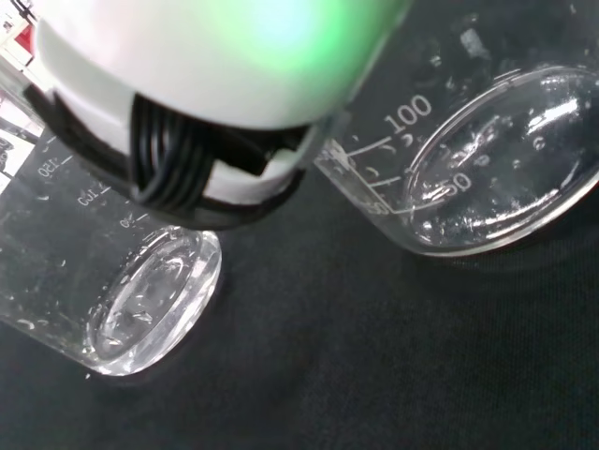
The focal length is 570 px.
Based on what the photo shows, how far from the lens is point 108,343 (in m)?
0.191

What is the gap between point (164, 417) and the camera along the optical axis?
0.168 m

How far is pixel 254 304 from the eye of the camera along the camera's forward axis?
174 mm

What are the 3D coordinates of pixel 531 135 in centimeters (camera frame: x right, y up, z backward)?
(5.1, 2.0, -12.8)

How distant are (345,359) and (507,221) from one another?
0.049 m

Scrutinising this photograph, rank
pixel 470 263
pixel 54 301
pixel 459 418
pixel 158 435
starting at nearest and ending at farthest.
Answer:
pixel 459 418, pixel 470 263, pixel 158 435, pixel 54 301

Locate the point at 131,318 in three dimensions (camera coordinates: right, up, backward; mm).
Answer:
(-57, -31, -194)

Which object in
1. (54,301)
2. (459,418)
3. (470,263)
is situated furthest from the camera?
(54,301)

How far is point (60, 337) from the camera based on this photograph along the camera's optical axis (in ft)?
0.610

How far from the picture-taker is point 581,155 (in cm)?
12.4

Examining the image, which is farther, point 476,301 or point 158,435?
point 158,435

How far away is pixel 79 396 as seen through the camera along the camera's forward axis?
0.208 m

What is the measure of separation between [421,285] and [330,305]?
0.089 feet

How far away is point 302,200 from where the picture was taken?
0.193 metres

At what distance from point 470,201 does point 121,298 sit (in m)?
0.131

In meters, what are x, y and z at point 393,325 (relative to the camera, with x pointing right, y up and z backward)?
(0.021, -0.023, -0.134)

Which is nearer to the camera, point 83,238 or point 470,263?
point 470,263

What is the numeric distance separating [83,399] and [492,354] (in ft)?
0.494

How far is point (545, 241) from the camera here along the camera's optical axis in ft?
0.400

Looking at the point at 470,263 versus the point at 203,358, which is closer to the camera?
the point at 470,263

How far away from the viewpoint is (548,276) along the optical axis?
0.381ft

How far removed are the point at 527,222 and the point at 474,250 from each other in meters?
0.013

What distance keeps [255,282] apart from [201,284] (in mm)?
25
